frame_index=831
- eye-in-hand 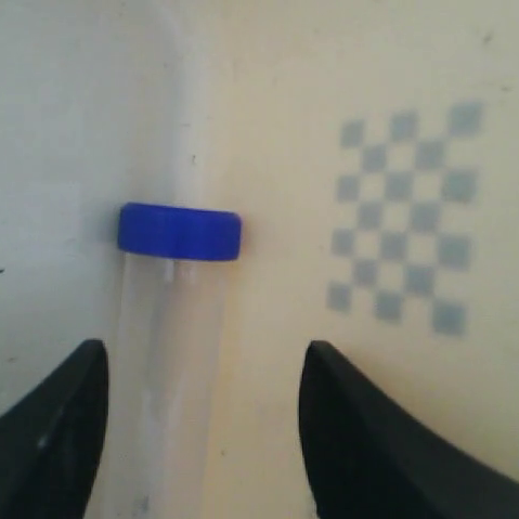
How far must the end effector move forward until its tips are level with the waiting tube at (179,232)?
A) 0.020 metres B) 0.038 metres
A)
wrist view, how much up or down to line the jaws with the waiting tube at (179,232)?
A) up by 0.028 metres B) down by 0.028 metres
A)
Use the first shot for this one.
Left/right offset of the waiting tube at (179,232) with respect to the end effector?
left by 0.007 metres
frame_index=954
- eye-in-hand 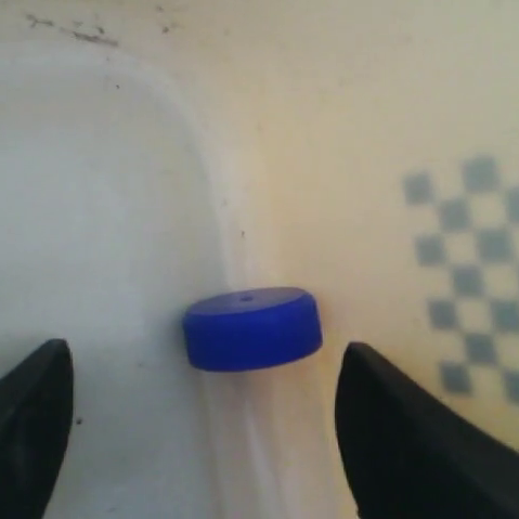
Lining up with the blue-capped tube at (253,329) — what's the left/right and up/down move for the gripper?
right by 0.009 metres, up by 0.013 metres
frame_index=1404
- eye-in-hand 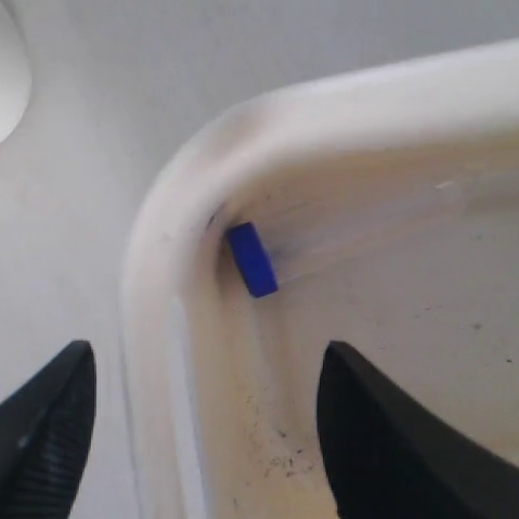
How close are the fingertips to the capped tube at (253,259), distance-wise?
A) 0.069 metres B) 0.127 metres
B)
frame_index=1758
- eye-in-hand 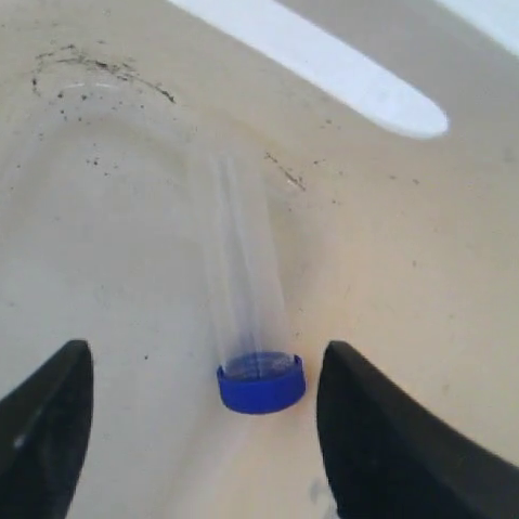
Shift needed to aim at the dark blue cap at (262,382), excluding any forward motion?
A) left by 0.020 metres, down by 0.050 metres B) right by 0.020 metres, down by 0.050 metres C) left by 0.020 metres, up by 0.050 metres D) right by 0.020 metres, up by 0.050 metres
B)
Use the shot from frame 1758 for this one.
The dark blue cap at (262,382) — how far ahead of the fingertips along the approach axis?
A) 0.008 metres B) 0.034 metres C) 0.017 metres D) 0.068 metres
D)
